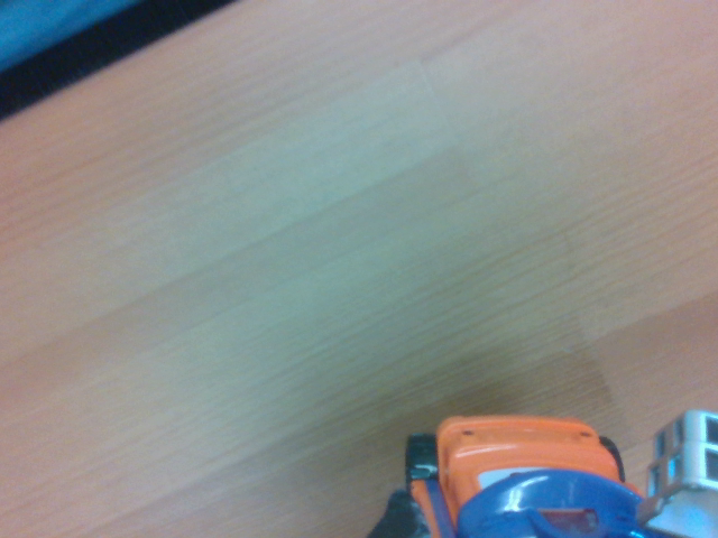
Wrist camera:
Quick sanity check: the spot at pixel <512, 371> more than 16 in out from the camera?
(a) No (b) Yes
(a)
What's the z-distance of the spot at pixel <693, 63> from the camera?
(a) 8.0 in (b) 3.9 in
(a)
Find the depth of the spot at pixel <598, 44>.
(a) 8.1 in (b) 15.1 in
(a)
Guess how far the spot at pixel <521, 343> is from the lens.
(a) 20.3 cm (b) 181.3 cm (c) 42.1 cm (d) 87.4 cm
(a)
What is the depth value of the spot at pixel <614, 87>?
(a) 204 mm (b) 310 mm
(a)
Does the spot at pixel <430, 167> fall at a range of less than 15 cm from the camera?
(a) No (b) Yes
(a)
